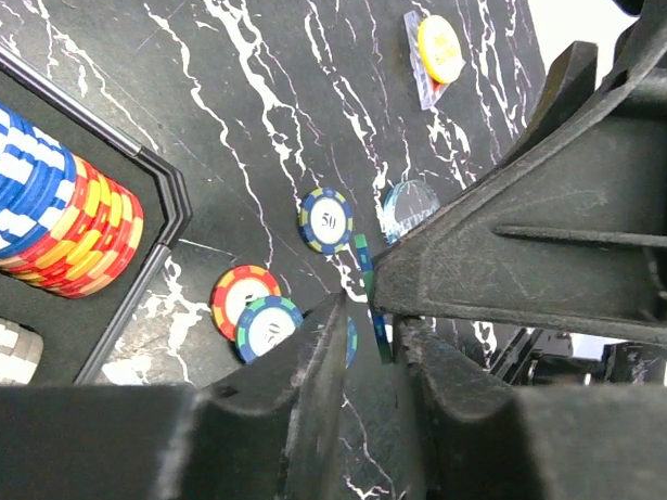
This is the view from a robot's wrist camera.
[INFO] closer: point [328, 162] or point [165, 328]: Point [165, 328].
[INFO] closer: point [566, 348] or point [71, 47]: Point [71, 47].
[INFO] closer: point [355, 291] or point [494, 129]: Point [355, 291].
[INFO] point [353, 398] depth estimate: 11.6in.
[INFO] point [566, 348] to point [494, 129] dist: 10.3in.
